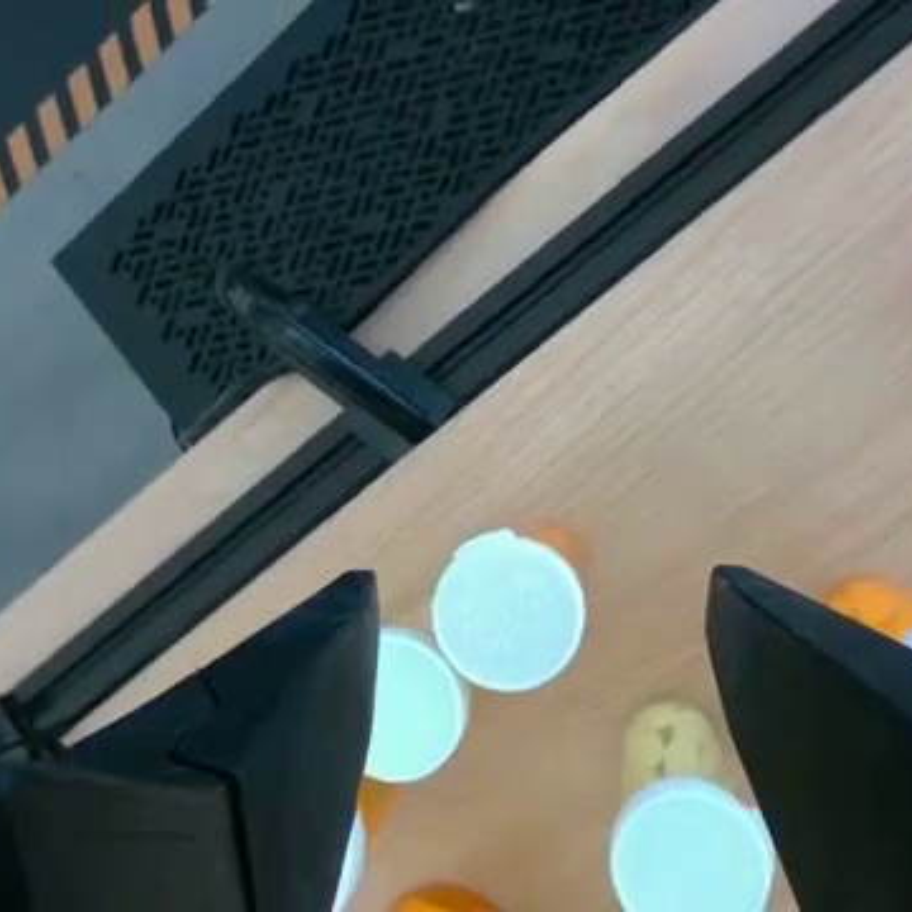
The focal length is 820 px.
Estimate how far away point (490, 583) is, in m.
0.143
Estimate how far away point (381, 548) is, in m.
0.210
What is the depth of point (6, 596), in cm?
130.0
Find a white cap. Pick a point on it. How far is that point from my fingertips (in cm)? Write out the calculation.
Where the fingertips would meet: at (542, 607), depth ≈ 11.0 cm
White cap: at (505, 606), depth ≈ 14.3 cm
Forward = object depth − fingertip depth = 14.3 − 11.0 = 3.3 cm
Right of the fingertips ≈ -0.3 cm
Down from the fingertips ≈ 0.6 cm
Total distance = √(forward² + right² + down²) = √(3.3² + (-0.3)² + 0.6²) = 3.4 cm
